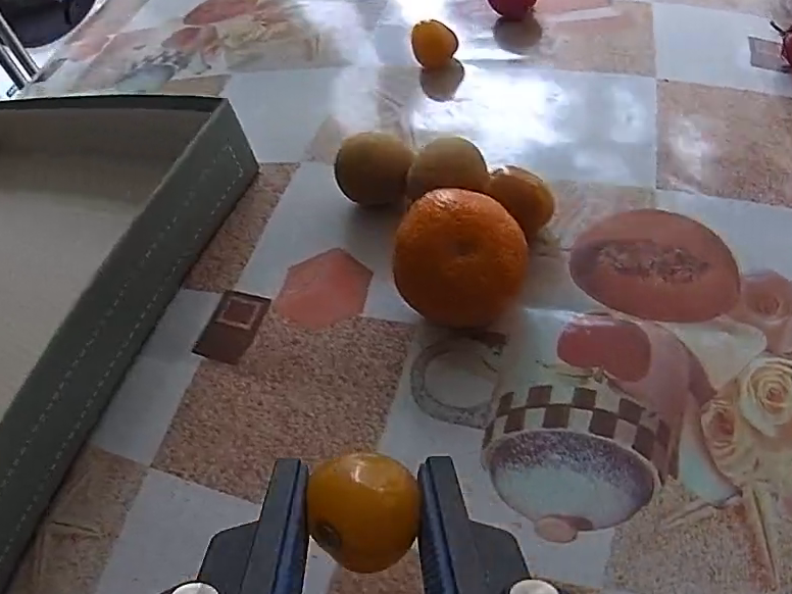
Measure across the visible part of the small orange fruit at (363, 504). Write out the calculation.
Physical size ≈ 2.3 cm
Edges: (363, 451), (363, 574)
Size in the image = 574 - 451 = 123 px
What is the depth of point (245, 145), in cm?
22.7
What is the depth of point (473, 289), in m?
0.160
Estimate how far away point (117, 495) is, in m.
0.178
